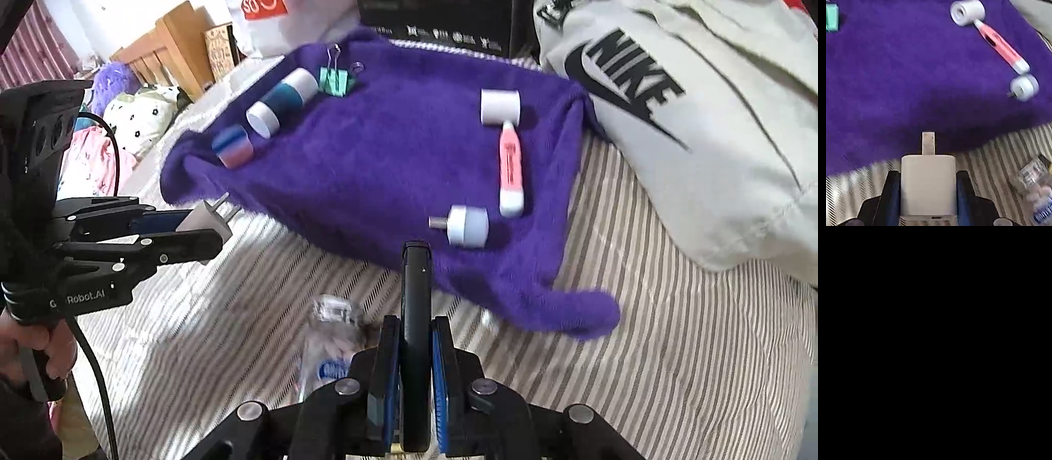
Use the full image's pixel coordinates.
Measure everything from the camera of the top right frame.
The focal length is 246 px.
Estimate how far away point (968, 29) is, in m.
0.287
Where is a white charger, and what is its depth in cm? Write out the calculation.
Position in the image: (929, 184)
Edge pixels: (900, 176), (955, 176)
Size in pixels = 955 - 900 = 55 px
Physical size ≈ 2.5 cm
Distance = focal length × physical size / size in pixels = 246 × 2.5 / 55 = 11.2 cm
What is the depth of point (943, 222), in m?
0.167
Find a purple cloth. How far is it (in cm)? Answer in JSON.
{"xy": [891, 62], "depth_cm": 22.9}
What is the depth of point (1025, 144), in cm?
22.1
